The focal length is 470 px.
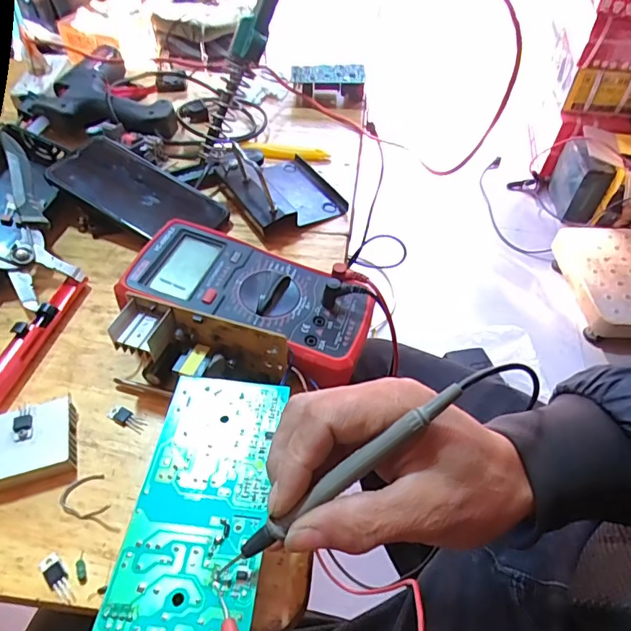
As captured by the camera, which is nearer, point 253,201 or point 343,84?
point 253,201

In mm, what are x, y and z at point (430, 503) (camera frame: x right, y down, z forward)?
(51, 84, 209)

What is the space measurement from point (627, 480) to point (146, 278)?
330 millimetres

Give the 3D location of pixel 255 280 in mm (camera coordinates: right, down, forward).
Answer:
(-46, -27, 359)

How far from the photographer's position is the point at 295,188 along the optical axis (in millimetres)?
498

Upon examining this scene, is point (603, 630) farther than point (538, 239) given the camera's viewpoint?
No

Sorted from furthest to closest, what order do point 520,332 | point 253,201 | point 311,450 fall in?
point 520,332 > point 253,201 > point 311,450

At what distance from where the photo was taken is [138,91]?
0.568 meters

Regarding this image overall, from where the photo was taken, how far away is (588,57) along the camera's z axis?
126.8 cm

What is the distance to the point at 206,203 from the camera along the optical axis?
0.448m

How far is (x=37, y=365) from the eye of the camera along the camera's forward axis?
0.356 m

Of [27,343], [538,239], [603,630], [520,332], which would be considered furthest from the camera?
[538,239]

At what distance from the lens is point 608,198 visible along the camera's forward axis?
1238 mm

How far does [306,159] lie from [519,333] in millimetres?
661

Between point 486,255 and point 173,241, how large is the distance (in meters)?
1.024

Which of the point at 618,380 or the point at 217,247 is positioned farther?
the point at 217,247

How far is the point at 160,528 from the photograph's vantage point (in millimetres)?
245

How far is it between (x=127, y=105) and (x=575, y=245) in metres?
1.046

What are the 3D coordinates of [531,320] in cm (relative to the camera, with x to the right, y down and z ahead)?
(51.7, 1.1, 112.8)

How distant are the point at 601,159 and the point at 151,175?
1.215 meters

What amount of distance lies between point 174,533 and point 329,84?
0.542 metres

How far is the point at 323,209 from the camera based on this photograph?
1.570 ft

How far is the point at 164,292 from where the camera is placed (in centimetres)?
34.0
